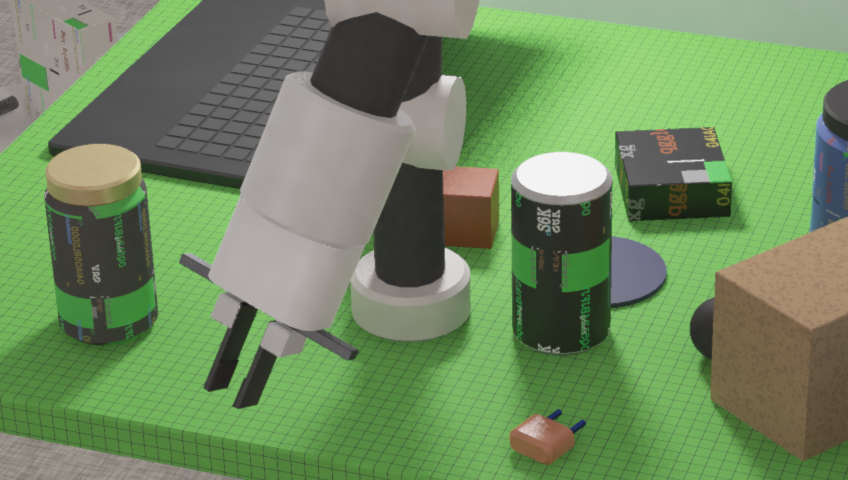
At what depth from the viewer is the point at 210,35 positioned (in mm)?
2061

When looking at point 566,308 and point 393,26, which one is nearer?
point 393,26

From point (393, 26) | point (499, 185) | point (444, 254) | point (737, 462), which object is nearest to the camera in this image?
point (393, 26)

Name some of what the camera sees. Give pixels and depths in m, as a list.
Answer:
- plug (543, 437): 1.537 m
- jar (100, 244): 1.627 m

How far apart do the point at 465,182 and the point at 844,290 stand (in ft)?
1.119

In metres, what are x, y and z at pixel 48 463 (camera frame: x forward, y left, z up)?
(2.812, 0.425, -0.253)

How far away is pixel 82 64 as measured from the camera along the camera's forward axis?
11.053ft

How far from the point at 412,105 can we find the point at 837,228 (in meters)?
0.283

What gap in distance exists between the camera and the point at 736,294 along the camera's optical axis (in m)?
1.539

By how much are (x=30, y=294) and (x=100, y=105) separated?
26.5 cm

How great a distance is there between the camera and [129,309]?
165.9 cm

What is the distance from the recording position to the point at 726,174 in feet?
5.888

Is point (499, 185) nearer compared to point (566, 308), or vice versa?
point (566, 308)

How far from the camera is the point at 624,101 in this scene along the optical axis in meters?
1.964

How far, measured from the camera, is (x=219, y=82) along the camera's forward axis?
198.5 cm

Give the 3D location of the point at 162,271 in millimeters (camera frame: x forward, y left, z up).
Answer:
(1756, 185, -22)

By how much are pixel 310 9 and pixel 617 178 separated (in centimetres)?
37.2

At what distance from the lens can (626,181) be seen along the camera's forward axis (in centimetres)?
179.7
